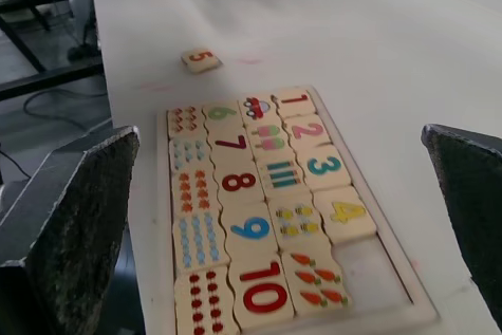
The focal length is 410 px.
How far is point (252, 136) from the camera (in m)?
0.29
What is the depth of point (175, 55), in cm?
40.4
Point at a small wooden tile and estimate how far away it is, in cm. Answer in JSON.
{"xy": [324, 170], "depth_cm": 26.2}
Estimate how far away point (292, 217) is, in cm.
23.6
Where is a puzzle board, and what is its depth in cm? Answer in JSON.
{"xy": [282, 260], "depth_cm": 21.5}
